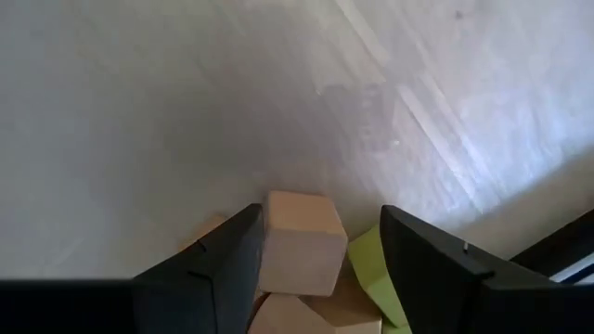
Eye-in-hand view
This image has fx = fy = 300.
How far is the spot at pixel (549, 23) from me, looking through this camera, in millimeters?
119
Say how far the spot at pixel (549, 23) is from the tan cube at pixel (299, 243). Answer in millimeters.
132
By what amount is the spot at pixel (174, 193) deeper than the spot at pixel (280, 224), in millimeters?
27
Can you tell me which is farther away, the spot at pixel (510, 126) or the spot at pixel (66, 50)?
spot at pixel (510, 126)
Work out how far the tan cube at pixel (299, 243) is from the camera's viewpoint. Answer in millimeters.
110
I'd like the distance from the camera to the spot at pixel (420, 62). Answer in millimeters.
122
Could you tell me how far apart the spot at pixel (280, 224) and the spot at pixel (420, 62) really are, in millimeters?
86
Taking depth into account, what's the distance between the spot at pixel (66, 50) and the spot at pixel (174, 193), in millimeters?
68
